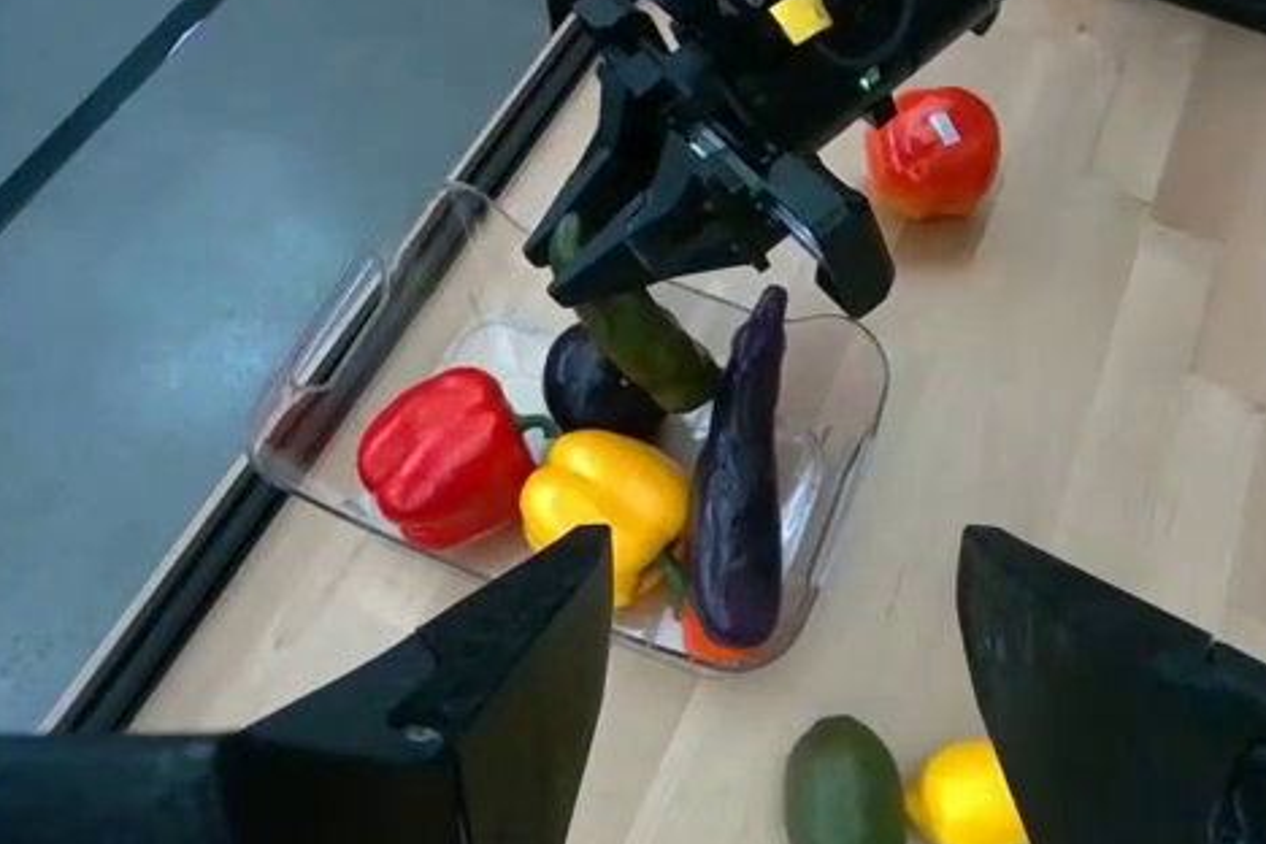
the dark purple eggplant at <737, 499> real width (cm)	4
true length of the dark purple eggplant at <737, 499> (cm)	14
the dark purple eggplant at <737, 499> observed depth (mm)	383
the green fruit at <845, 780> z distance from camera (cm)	37
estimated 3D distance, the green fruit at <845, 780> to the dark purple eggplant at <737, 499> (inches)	5
